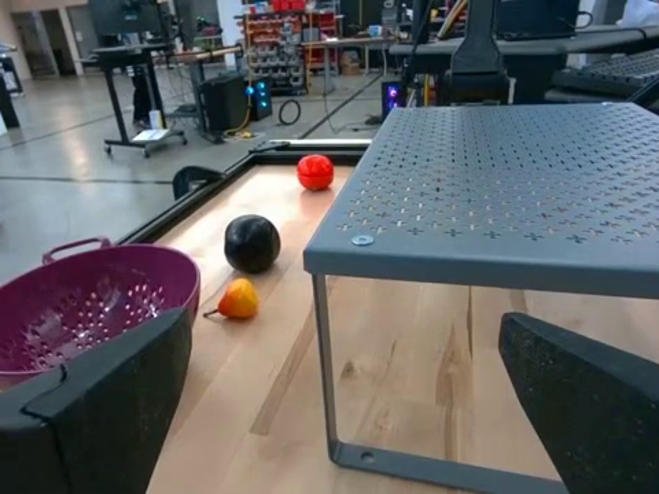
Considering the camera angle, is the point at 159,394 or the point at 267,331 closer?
the point at 159,394

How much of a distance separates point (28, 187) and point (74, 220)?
803 millimetres

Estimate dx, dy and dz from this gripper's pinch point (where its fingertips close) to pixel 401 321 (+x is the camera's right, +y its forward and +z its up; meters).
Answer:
(0.042, 0.179, -0.028)

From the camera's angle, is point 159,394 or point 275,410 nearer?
point 159,394

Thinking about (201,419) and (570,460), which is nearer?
(570,460)

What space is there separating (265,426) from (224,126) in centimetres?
354.6

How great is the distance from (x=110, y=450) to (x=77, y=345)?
28.5cm

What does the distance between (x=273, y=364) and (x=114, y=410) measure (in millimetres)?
204

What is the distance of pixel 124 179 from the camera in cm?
273.0

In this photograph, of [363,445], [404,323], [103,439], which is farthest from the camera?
[404,323]

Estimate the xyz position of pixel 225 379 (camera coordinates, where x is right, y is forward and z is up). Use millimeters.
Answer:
(-62, 262, -79)

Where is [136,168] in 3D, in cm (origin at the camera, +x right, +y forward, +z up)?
(-127.7, 287.3, 52.2)

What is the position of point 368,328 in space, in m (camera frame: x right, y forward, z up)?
(0.025, 0.288, -0.053)

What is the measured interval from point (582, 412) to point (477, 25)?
628 millimetres

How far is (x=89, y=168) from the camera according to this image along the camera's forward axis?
116.91 inches

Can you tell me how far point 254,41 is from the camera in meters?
3.759

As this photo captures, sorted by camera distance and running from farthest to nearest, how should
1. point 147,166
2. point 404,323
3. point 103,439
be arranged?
point 147,166
point 404,323
point 103,439

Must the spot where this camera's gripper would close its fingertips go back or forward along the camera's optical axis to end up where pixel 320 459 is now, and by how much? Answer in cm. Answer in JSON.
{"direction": "forward", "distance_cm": 10.6}

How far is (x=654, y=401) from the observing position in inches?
2.65

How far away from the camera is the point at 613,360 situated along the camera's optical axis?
80 millimetres

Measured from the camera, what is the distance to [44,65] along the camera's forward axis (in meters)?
4.565

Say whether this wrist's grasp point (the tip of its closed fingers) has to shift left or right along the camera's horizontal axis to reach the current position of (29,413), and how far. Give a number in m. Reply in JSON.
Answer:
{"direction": "left", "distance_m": 0.044}

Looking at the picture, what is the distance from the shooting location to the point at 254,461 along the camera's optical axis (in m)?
0.216

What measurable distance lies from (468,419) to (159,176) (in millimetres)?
2753

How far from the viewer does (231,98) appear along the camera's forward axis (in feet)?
11.321

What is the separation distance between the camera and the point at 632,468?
0.235 ft

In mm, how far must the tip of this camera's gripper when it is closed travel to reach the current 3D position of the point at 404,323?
185
